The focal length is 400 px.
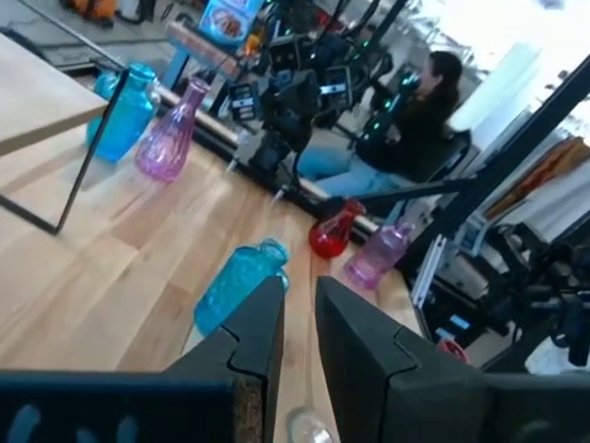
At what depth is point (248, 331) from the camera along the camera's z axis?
71 millimetres

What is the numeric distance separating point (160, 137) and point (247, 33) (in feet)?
4.917

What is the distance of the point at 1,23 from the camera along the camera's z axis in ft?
8.748

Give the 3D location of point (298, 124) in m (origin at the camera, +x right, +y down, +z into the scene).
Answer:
(0.004, -0.175, 0.728)

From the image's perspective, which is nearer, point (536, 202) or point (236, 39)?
point (236, 39)

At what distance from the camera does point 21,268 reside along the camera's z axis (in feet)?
1.048

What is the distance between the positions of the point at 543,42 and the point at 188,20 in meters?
3.420

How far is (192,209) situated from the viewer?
55.6cm

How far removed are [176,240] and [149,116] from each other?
17.2 cm

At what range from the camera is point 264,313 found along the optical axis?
0.262 ft

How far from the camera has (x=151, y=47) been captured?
4.407 meters

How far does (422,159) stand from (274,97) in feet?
6.783

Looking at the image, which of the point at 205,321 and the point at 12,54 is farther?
the point at 205,321

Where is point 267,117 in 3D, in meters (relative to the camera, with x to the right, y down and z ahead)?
(-0.041, -0.153, 0.586)

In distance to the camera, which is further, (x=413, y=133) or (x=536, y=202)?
(x=536, y=202)

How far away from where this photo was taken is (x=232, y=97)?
610 millimetres

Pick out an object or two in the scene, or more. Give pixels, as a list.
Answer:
- seated person [412, 111]

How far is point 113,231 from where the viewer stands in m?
0.423
